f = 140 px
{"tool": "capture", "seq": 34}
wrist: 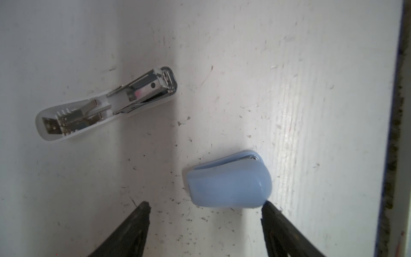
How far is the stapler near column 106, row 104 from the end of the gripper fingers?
4.3 inches

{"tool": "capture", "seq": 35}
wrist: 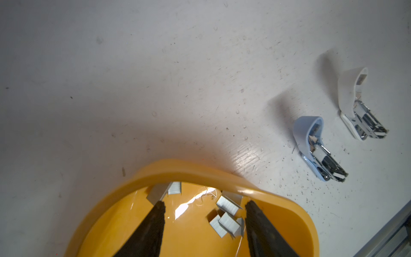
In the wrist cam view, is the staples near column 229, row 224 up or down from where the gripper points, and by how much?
2.7 inches down

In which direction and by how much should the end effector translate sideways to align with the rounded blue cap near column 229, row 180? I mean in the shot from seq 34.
0.7 inches to the right

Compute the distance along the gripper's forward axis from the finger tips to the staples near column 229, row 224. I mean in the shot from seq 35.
1.2 inches

